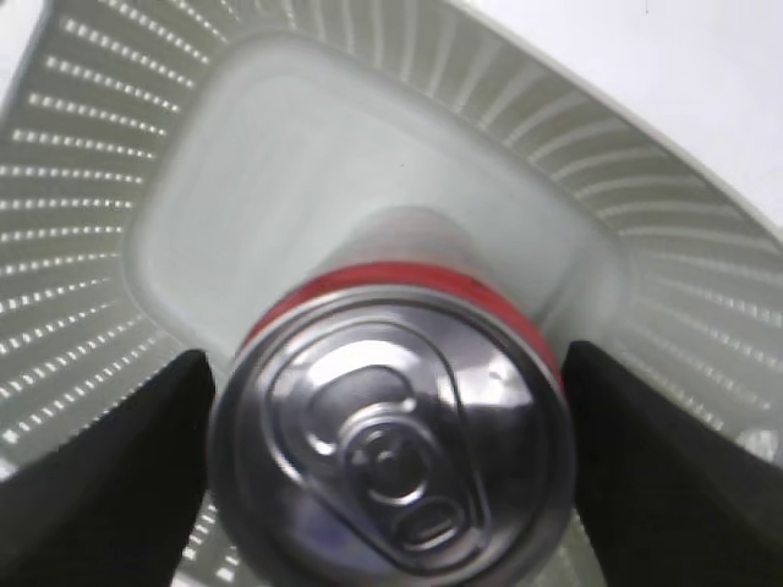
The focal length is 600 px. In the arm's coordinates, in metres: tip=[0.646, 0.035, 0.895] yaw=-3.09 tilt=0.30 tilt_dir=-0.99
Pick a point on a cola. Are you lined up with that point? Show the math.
Cola: pixel (392, 442)
Where the gripper would land: (388, 397)
Gap right in the picture: about 0.004 m
Gap up in the picture: about 0.005 m (measured in the arm's xy plane; from this camera angle, the point appears below the landing spot)
Picture right, in the arm's axes = (cos(yaw), sin(yaw)) = (cos(-3.09), sin(-3.09)) = (-0.999, -0.052)
Picture up, in the arm's axes = (-sin(yaw), cos(yaw)) = (0.052, -0.999)
Move = gap right * picture right + gap up * picture up = 0.004 * (-0.999, -0.052) + 0.005 * (0.052, -0.999) = (-0.004, -0.005) m
Target = tip + move = (0.646, 0.035) + (-0.004, -0.005) = (0.642, 0.030) m
Distance to move = sqrt((-0.004)^2 + (-0.005)^2) = 0.006 m
Lined up (within 0.02 m)? 0.006 < 0.02, so yes
